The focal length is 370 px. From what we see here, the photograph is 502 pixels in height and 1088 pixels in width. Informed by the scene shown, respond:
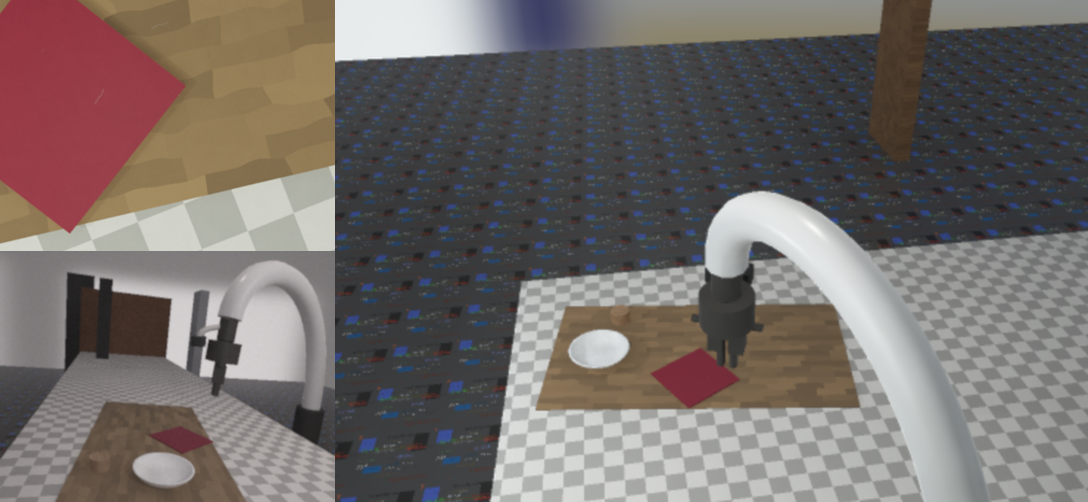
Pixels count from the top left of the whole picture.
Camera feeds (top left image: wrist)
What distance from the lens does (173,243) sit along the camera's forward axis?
8.26 inches

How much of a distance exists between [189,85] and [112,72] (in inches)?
1.71

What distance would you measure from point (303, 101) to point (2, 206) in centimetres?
17.9

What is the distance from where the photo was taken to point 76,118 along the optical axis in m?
0.20

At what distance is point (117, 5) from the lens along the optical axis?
0.21 m

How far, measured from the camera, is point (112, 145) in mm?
203

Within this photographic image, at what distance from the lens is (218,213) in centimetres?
21.0

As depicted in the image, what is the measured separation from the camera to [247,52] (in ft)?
0.68

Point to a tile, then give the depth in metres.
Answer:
(57,101), 0.203 metres

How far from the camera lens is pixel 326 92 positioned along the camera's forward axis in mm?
208

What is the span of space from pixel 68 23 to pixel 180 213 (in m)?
0.12

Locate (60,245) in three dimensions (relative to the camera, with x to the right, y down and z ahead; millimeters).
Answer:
(-62, 69, 209)

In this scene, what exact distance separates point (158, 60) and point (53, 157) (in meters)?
0.08

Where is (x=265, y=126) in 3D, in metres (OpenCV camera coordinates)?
(0.055, 0.000, 0.208)

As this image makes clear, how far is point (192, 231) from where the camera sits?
0.689 feet
